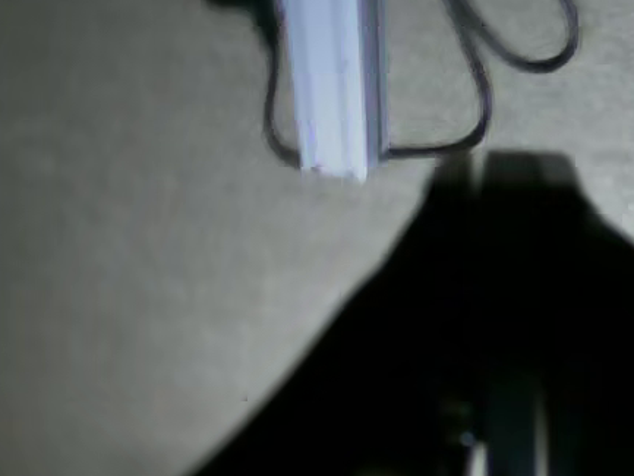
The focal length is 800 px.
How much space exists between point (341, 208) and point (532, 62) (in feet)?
0.924

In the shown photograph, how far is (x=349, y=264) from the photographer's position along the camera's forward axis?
887mm

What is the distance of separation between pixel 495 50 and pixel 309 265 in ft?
1.169

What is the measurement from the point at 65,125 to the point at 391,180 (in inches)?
13.99

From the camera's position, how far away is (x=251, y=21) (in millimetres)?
769

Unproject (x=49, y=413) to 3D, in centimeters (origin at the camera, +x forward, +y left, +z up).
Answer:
(125.3, 36.1, -24.9)

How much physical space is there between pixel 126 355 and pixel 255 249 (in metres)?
0.287

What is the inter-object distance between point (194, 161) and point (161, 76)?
91 mm

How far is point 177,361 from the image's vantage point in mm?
1084

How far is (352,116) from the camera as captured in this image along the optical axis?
0.684 meters

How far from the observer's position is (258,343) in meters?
1.012

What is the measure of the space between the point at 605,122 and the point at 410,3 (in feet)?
0.602

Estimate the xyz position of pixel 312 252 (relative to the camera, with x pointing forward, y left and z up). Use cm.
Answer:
(89.6, 0.0, -1.6)

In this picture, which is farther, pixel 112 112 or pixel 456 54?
pixel 112 112

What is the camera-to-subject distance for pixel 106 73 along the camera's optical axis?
874 millimetres

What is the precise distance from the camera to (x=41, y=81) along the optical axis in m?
0.913

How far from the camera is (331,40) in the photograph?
25.50 inches

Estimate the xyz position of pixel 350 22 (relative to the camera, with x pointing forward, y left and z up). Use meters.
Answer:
(0.632, -0.029, 0.163)

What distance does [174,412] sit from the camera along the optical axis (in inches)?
45.17
